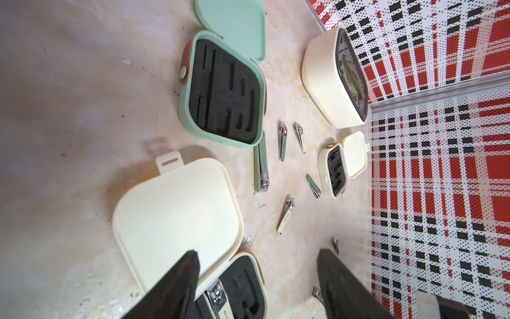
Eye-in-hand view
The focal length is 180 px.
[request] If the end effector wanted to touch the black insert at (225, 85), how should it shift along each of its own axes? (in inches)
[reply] 1.4 inches to the left, 2.5 inches up, 6.6 inches forward
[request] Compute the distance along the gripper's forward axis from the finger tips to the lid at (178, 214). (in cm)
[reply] About 7.1 centimetres
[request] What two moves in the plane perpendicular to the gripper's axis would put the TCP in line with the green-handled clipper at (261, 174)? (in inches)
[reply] 0.3 inches to the right, 1.7 inches down
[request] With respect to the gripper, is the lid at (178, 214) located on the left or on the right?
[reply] Left
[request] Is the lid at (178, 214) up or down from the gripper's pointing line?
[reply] Down
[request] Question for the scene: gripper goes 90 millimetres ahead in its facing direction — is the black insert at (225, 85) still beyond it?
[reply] Yes
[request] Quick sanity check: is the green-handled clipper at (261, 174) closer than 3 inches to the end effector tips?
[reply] No
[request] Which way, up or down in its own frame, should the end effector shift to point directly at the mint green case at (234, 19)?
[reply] Up
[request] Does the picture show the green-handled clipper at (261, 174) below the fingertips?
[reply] No
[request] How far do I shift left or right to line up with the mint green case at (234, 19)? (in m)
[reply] 0.028 metres to the left
